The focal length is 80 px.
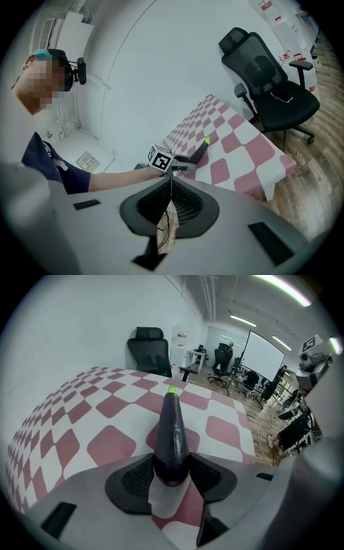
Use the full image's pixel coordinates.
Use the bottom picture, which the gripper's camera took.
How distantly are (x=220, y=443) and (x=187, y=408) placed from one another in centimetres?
10.3

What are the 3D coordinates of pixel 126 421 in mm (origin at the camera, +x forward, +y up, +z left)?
(148, -19, 90)

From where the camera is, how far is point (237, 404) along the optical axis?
234 millimetres

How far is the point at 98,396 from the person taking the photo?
0.651 feet

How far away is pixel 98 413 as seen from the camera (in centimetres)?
15.4

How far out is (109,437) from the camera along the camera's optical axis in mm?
120

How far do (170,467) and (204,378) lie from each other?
2886 millimetres

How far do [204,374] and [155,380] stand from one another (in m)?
3.01

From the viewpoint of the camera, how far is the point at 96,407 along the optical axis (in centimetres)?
16.6

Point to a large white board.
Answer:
[266, 355]

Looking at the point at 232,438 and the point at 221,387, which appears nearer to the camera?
the point at 232,438

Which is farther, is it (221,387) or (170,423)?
(221,387)

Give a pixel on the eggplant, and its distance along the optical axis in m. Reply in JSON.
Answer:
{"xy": [172, 435], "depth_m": 0.100}

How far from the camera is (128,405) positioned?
181 millimetres

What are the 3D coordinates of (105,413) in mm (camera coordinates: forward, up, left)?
(157, -2, 155)

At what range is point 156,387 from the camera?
0.25 meters

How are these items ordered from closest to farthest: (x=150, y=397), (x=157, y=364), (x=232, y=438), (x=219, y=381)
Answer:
(x=232, y=438) → (x=150, y=397) → (x=157, y=364) → (x=219, y=381)

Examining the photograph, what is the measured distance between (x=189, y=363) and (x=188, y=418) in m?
3.58

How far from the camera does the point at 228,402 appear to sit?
0.766ft
